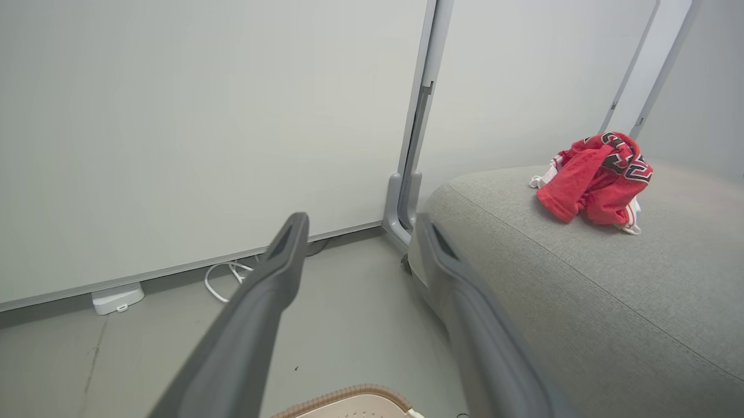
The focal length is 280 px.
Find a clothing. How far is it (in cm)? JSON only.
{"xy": [595, 179], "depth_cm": 42.7}
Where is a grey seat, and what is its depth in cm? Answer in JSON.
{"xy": [623, 305], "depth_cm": 31.9}
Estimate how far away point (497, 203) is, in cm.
49.6
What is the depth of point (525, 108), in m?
0.98
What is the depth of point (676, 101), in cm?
108.0
